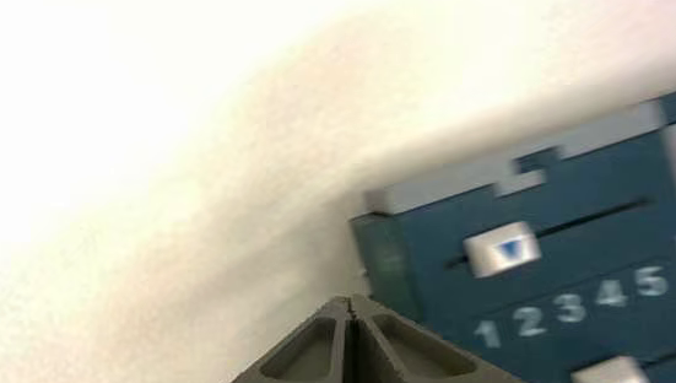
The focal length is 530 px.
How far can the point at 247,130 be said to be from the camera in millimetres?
267

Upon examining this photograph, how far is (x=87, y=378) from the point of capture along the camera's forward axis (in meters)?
0.258

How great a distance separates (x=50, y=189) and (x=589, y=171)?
0.793 ft

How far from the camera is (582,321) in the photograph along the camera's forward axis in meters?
0.185

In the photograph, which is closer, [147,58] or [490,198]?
[490,198]

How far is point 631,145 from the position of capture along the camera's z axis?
0.188 metres

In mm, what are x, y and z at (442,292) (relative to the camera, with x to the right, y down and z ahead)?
(36, 35, 183)

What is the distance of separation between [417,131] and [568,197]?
100 mm

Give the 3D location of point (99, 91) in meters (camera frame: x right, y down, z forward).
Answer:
(-0.119, -0.050, 0.263)

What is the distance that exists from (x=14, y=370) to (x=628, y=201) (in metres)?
0.287

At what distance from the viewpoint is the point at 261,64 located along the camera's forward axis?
0.879 feet

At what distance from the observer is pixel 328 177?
268 millimetres

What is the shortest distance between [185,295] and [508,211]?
0.531 ft

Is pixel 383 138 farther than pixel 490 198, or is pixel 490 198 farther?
pixel 383 138

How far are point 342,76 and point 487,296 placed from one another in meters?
0.137

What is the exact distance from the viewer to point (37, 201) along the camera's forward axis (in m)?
0.260

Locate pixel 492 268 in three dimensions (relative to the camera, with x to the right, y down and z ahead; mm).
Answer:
(51, 26, 177)

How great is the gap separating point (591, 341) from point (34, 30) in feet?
0.934

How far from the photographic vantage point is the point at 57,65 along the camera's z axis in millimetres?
262

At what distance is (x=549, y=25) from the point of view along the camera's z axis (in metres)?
0.279
